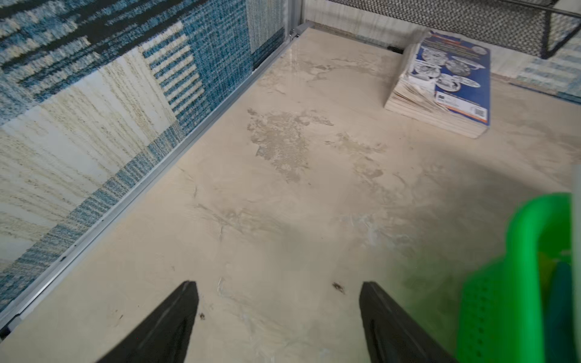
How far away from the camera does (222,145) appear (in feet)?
0.971

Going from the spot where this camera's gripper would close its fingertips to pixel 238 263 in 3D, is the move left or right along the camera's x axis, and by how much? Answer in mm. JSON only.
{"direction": "left", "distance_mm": 49}

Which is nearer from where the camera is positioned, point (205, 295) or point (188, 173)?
point (205, 295)

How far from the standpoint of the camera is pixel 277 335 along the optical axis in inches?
7.20

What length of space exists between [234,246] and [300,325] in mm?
96

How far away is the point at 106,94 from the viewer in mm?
230

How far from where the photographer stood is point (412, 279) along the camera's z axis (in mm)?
202

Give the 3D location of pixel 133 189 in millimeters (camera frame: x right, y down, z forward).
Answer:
(-214, 16, 288)

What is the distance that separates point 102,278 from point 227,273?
13.2cm

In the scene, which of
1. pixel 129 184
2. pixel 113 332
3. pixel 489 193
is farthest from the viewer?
pixel 129 184

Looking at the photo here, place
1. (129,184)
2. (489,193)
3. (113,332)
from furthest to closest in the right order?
(129,184)
(489,193)
(113,332)

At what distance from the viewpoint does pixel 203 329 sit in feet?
0.611

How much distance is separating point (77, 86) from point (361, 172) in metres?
0.326

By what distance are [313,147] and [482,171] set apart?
21.6cm

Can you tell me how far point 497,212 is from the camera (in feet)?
0.762

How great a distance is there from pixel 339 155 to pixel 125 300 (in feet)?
0.929

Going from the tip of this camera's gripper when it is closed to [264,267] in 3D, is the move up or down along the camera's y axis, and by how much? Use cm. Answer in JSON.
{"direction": "down", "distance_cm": 3.8}

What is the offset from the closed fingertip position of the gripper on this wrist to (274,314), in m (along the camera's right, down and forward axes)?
(-0.010, 0.070, 0.095)

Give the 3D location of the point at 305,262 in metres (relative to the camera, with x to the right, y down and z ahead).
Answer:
(0.021, 0.084, 0.213)

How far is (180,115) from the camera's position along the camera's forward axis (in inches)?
12.79

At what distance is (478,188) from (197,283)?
0.341 m

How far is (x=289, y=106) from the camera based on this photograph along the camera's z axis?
33.1 cm

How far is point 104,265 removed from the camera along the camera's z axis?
0.219 meters

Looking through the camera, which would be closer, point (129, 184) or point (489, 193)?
point (489, 193)

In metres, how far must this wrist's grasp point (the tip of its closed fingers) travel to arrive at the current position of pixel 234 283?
0.131

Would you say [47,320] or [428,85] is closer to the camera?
[47,320]

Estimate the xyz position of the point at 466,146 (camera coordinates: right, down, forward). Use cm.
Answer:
(25.0, -4.0, 27.9)
